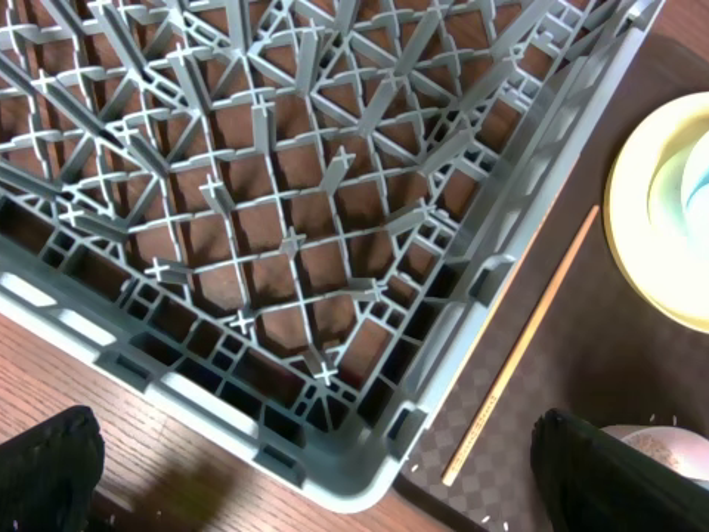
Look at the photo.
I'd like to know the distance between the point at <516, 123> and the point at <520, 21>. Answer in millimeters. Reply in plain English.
The actual distance between the point at <516, 123> and the point at <520, 21> is close to 78 mm.
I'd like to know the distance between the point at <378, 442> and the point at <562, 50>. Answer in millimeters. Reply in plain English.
The actual distance between the point at <378, 442> and the point at <562, 50> is close to 319 mm.
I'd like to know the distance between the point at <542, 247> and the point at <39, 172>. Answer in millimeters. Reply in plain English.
The actual distance between the point at <542, 247> and the point at <39, 172> is close to 369 mm.
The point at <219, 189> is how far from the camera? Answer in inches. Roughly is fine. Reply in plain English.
The point at <219, 189> appears at a camera distance of 13 in.
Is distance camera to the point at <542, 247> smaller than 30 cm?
no
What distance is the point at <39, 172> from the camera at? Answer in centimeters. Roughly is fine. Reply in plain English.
The estimated depth of the point at <39, 172> from the camera is 32 cm.
